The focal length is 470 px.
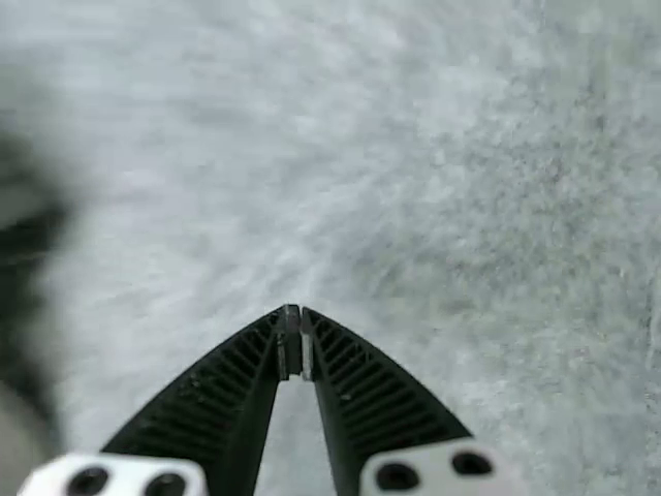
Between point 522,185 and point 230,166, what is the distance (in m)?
0.089

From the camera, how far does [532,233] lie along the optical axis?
0.486 ft

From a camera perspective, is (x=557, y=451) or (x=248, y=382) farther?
(x=557, y=451)

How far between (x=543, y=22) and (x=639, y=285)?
0.088 m

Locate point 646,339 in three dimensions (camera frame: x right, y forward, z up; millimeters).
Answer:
(109, 156, -32)

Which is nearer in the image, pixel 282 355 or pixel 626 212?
pixel 282 355

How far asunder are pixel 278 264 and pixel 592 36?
113 mm

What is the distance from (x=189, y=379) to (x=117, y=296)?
0.067m

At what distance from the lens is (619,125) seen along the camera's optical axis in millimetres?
141

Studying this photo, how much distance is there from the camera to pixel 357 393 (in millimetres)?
92

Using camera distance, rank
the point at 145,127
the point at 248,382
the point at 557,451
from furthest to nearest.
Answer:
the point at 557,451 → the point at 145,127 → the point at 248,382

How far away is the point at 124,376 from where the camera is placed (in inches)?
6.22

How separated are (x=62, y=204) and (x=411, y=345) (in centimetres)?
11.9

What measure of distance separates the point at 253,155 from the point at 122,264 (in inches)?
2.13

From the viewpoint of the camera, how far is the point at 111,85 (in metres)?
0.136

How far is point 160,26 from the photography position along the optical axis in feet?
0.434

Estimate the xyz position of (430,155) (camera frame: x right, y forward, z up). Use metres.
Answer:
(0.034, 0.142, 0.026)

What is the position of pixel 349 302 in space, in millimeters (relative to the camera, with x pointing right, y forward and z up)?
(10, 152, -20)

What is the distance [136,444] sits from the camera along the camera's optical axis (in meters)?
0.081

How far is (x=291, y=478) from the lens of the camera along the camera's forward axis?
0.167m

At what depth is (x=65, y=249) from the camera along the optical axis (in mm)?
147

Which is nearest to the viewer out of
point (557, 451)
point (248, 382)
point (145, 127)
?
point (248, 382)
